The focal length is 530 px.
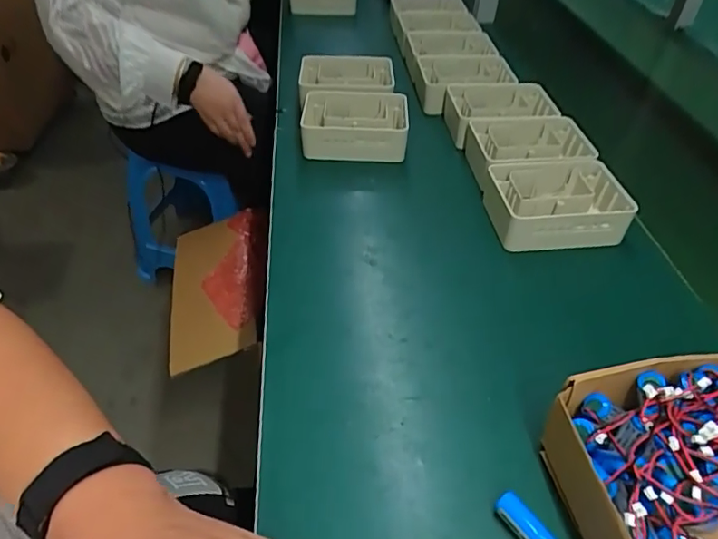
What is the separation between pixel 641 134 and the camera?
1289 millimetres

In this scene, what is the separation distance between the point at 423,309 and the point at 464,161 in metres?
0.29

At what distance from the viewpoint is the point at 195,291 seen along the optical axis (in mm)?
1169

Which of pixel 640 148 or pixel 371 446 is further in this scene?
pixel 640 148

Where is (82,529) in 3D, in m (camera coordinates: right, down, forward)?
(-0.149, 0.140, 0.285)

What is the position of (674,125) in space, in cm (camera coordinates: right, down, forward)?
(74.1, -33.7, 124.3)

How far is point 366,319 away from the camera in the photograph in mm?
524

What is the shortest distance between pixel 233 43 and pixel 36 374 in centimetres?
91.6

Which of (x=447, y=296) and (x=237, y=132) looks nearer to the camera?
(x=447, y=296)

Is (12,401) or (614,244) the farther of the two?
(614,244)

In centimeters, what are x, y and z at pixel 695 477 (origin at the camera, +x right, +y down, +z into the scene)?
(20.3, 12.5, 31.9)

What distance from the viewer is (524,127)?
2.339 ft

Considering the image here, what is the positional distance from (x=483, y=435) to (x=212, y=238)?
3.273 feet

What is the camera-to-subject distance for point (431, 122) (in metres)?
0.81

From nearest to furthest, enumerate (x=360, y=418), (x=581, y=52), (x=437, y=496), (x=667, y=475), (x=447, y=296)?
(x=667, y=475) < (x=437, y=496) < (x=360, y=418) < (x=447, y=296) < (x=581, y=52)

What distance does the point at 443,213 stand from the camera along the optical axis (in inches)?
25.37

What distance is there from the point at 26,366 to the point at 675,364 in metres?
0.47

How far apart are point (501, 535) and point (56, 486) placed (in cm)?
29.0

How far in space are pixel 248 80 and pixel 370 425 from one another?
0.95m

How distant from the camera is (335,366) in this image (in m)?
0.49

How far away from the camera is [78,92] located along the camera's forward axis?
7.206ft

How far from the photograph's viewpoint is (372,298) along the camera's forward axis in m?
0.54

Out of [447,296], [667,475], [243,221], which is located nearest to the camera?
[667,475]
